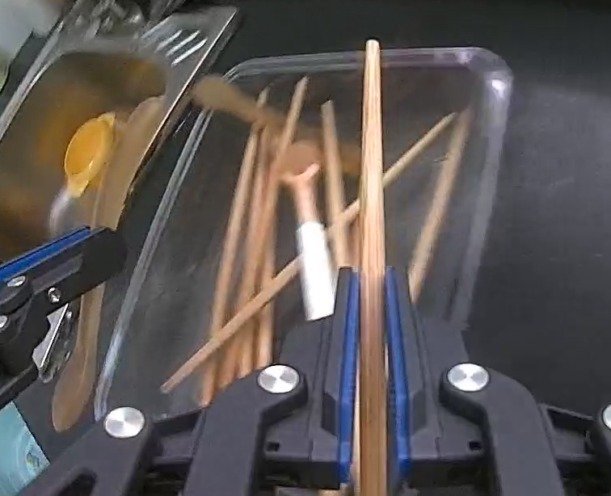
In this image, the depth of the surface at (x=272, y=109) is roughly 0.326 metres.
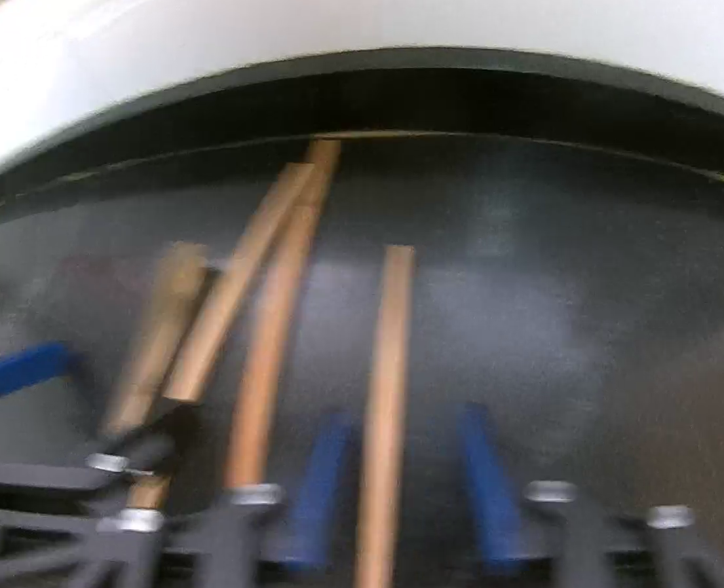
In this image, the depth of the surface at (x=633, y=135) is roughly 0.149 metres.
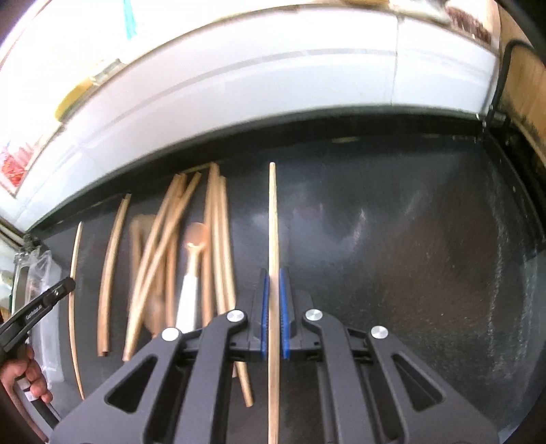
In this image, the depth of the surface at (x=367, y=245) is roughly 0.174 metres.
